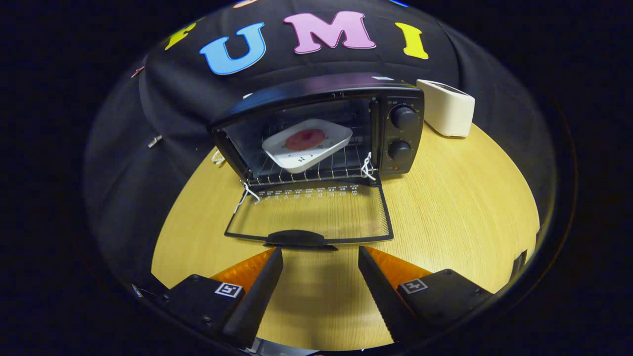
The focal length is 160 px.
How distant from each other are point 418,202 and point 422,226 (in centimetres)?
5.2

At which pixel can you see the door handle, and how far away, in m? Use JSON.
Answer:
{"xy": [299, 238], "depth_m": 0.218}

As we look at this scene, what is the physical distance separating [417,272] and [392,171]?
0.706 feet

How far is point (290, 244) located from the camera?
0.705 feet

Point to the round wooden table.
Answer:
(460, 207)

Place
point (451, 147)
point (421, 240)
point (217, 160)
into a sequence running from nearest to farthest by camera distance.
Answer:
point (421, 240), point (451, 147), point (217, 160)

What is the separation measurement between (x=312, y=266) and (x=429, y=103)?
55.2cm

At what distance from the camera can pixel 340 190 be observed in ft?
0.949

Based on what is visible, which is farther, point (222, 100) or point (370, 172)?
point (222, 100)

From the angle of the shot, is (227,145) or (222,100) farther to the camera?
(222,100)

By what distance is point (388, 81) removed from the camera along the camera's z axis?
7.15 inches

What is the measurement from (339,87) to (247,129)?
0.210 metres

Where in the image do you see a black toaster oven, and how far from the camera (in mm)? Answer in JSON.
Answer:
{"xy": [396, 99], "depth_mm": 162}

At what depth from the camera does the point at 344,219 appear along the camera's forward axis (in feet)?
0.810

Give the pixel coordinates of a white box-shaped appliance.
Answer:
(447,108)

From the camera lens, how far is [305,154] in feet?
0.831

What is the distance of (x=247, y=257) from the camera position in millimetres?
228

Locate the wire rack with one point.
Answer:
[317, 170]

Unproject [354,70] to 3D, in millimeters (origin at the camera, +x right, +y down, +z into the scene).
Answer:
(149, -570, 528)

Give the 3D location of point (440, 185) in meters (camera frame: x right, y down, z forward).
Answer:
(0.231, 0.002, 0.252)

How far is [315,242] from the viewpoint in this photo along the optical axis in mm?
211

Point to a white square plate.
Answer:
(309, 143)

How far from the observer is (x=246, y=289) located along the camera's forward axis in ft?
0.238
